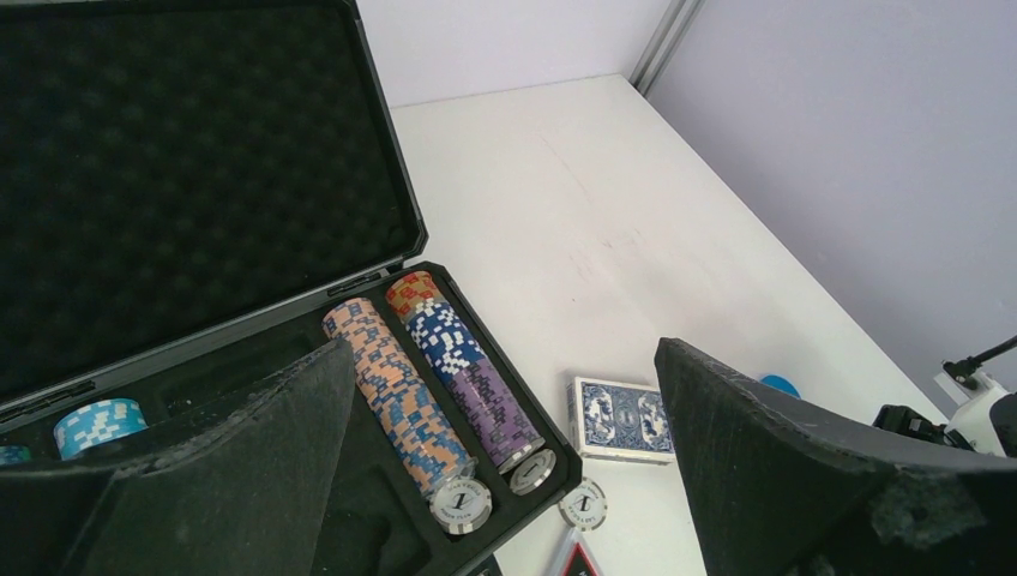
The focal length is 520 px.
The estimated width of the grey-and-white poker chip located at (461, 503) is 3.6cm.
